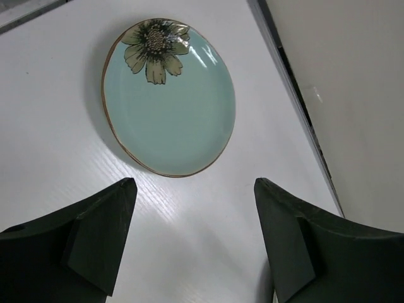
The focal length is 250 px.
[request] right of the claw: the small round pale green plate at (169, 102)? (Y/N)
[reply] N
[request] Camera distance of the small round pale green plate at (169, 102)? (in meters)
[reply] About 0.316 metres from the camera.
